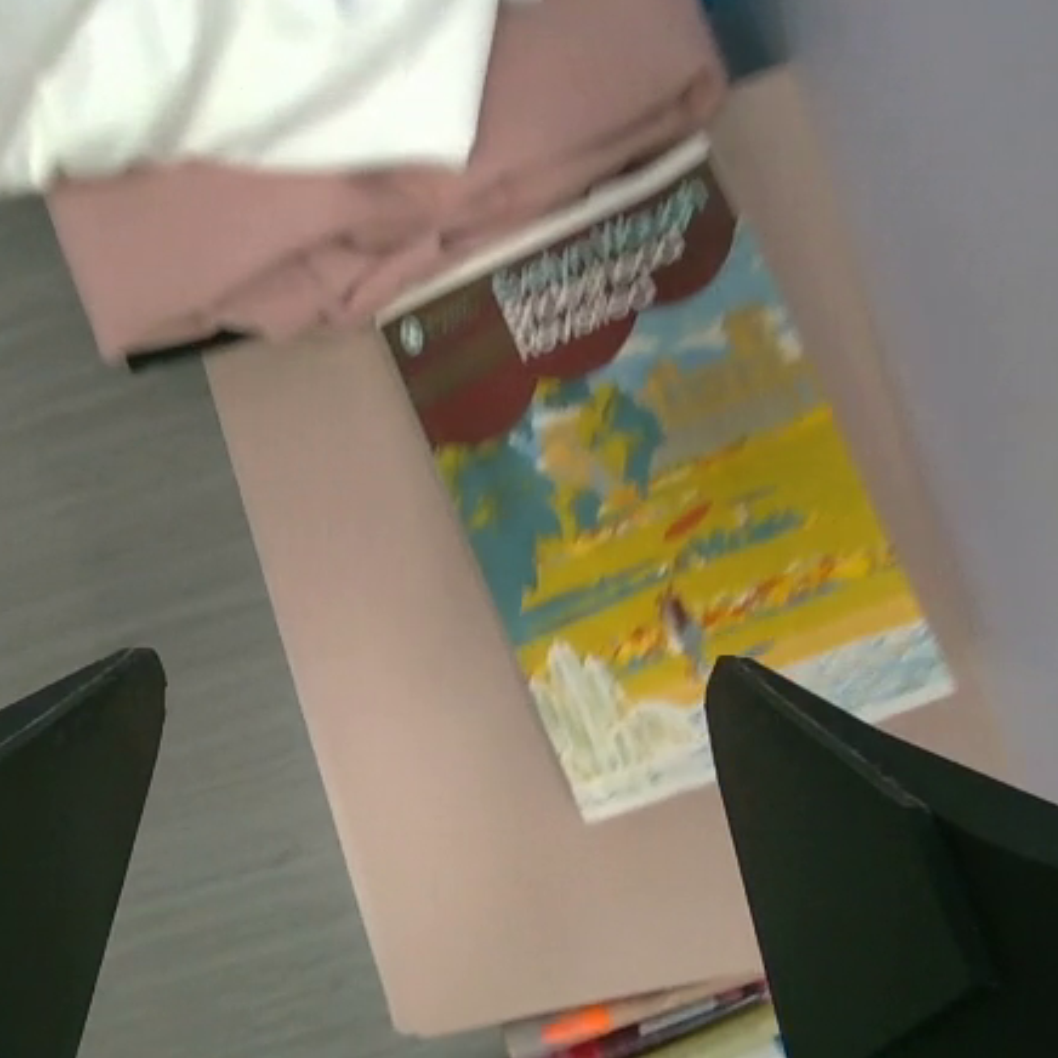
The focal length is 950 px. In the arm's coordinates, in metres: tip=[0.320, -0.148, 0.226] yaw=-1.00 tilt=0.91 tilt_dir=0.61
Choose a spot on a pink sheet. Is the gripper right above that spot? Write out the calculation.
Pink sheet: at (603, 74)
Spot straight below the gripper: (465, 627)
Error right in the picture ≈ 0.045 m
Error up in the picture ≈ 0.181 m
Picture right, in the arm's axes = (cos(yaw), sin(yaw)) = (cos(-1.00), sin(-1.00)) = (0.540, -0.841)
Picture up, in the arm's axes = (-sin(yaw), cos(yaw)) = (0.841, 0.540)
Move = error right × picture right + error up × picture up = 0.045 × (0.540, -0.841) + 0.181 × (0.841, 0.540) = (0.177, 0.060) m
Target = tip + move = (0.320, -0.148) + (0.177, 0.060) = (0.497, -0.088) m
Distance to move = √(0.177² + 0.060²) = 0.187 m
Lined up (within 0.02 m)? 0.187 ≥ 0.02, so no
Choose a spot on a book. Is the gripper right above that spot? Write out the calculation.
Book: at (651, 479)
Spot straight below the gripper: (465, 627)
Error right in the picture ≈ 0.063 m
Error up in the picture ≈ 0.051 m
Picture right, in the arm's axes = (cos(yaw), sin(yaw)) = (cos(-1.00), sin(-1.00)) = (0.540, -0.841)
Picture up, in the arm's axes = (-sin(yaw), cos(yaw)) = (0.841, 0.540)
Move = error right × picture right + error up × picture up = 0.063 × (0.540, -0.841) + 0.051 × (0.841, 0.540) = (0.077, -0.025) m
Target = tip + move = (0.320, -0.148) + (0.077, -0.025) = (0.397, -0.173) m
Distance to move = √(0.077² + (-0.025)²) = 0.081 m
Lined up (within 0.02 m)? 0.081 ≥ 0.02, so no
